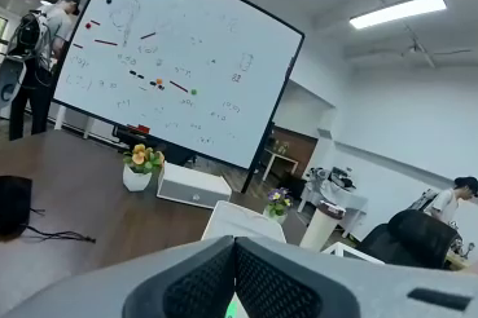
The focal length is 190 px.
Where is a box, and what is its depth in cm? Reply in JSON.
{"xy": [184, 186], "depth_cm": 60.7}
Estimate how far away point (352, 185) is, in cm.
272.1
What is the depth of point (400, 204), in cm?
218.2
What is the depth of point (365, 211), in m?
2.635
